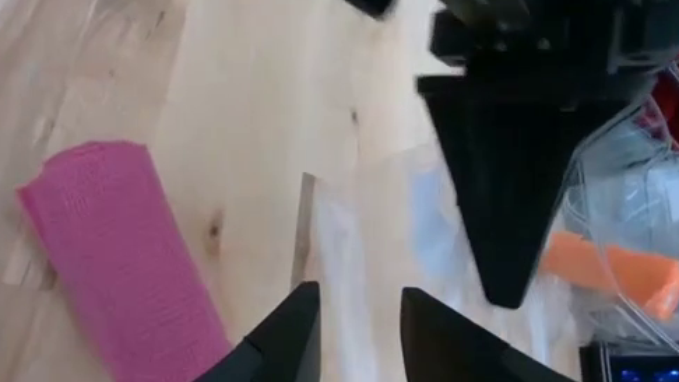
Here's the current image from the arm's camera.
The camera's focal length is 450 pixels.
### What is the fingertip distance to the pink bandage roll at (95, 206) (cm)?
about 12.0 cm

